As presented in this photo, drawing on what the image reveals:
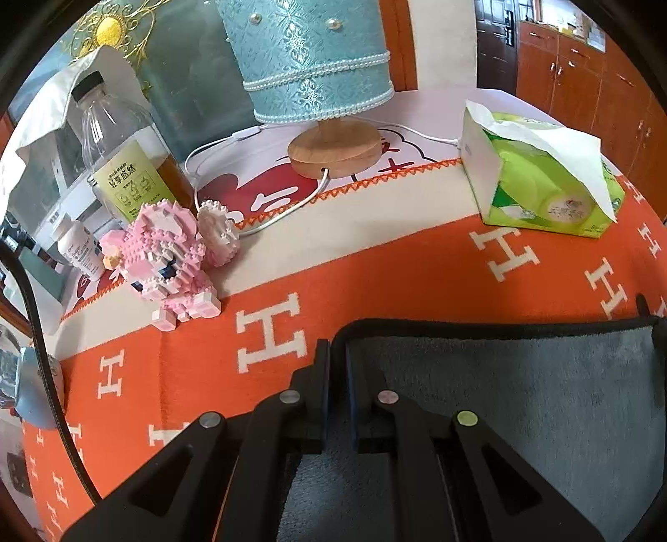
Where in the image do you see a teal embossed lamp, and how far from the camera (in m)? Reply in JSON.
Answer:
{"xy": [308, 63], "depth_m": 0.131}

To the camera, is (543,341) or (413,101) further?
(413,101)

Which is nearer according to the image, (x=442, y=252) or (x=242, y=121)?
(x=442, y=252)

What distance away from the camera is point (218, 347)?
0.509 feet

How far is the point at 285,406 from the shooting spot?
2.85 inches

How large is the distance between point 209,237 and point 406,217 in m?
0.142

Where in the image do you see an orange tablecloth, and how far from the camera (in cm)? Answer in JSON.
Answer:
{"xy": [375, 271], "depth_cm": 16.4}

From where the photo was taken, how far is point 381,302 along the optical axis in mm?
152

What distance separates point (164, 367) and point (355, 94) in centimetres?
25.0

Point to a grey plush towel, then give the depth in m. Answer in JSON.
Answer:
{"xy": [520, 395], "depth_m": 0.096}

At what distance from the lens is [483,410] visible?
98 millimetres

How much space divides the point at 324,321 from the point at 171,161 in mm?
196

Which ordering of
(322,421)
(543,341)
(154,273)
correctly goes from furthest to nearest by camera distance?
(154,273)
(543,341)
(322,421)

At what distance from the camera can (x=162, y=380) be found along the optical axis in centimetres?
14.8

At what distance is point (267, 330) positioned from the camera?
0.156 metres

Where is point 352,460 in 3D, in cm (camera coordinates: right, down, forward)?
(1.0, 8.3, 9.9)

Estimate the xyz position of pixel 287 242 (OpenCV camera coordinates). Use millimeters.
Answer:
(-34, -30, 193)

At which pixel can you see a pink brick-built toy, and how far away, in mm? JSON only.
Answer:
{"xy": [166, 258], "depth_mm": 132}

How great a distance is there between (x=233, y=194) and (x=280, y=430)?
0.832 feet

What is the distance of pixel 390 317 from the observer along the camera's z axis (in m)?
0.145

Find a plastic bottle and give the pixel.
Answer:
[120, 157]

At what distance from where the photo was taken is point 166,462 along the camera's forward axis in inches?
1.81
